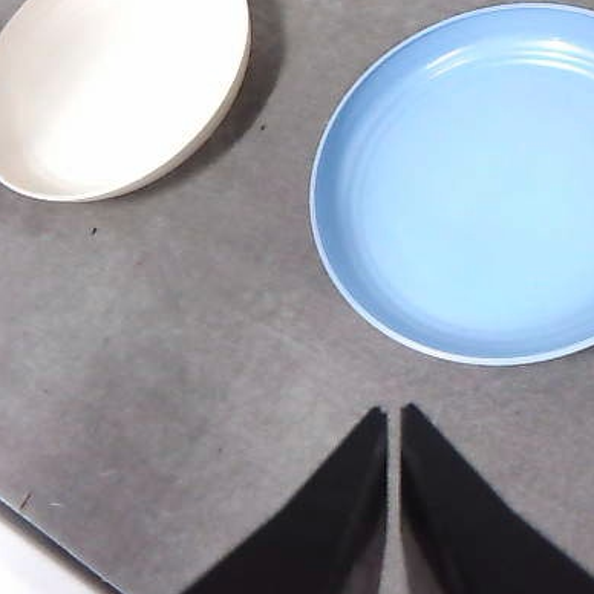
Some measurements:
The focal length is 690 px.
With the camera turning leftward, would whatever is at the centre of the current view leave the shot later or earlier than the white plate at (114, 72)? earlier
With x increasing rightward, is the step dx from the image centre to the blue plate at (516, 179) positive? yes
